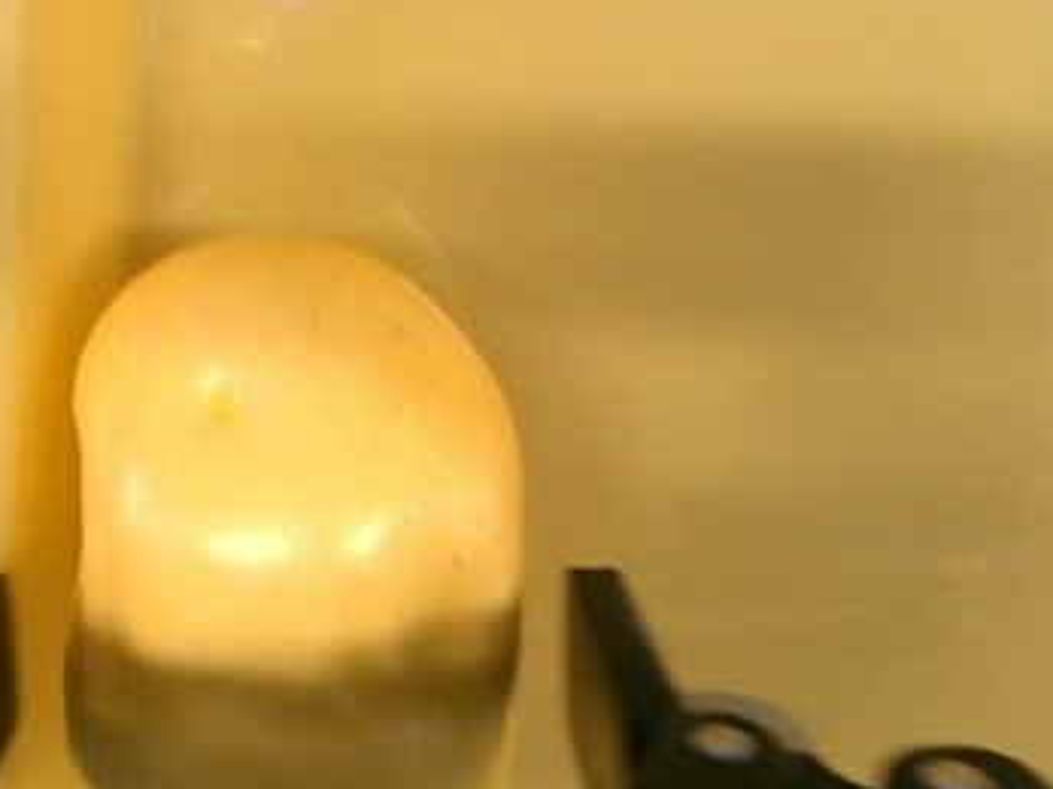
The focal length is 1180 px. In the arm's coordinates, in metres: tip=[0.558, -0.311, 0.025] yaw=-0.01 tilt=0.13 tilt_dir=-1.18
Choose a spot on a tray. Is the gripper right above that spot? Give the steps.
Tray: pixel (811, 34)
Spot straight below the gripper: (290, 667)
Gap right in the picture ≈ 0.080 m
Gap up in the picture ≈ 0.085 m
Picture right, in the arm's axes = (cos(yaw), sin(yaw)) = (cos(-0.01), sin(-0.01)) = (1.000, -0.010)
Picture up, in the arm's axes = (-sin(yaw), cos(yaw)) = (0.010, 1.000)
Move = gap right * picture right + gap up * picture up = 0.080 * (1.000, -0.010) + 0.085 * (0.010, 1.000) = (0.081, 0.084) m
Target = tip + move = (0.558, -0.311) + (0.081, 0.084) = (0.639, -0.227) m
Distance to move = sqrt(0.081^2 + 0.084^2) = 0.117 m
Lined up (within 0.02 m)? 0.117 >= 0.02, so no
